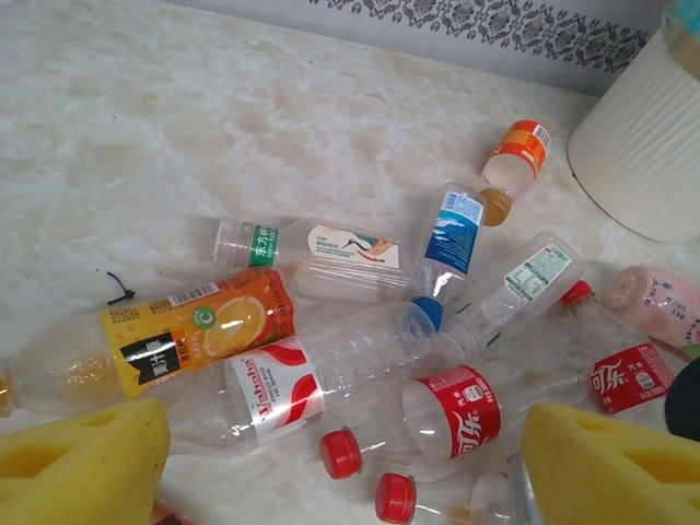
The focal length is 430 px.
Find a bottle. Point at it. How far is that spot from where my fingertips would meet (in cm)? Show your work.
Where the fingertips would meet: at (346, 423), depth ≈ 9.4 cm
Bottle: at (91, 361), depth ≈ 26.0 cm
Ahead = object depth − fingertip depth = 26.0 − 9.4 = 16.6 cm
Right of the fingertips ≈ -15.4 cm
Down from the fingertips ≈ 2.4 cm
Total distance = √(ahead² + right² + down²) = √(16.6² + (-15.4)² + 2.4²) = 22.8 cm
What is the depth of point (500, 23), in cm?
62.2
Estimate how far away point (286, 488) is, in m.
0.30
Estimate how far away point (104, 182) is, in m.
0.39
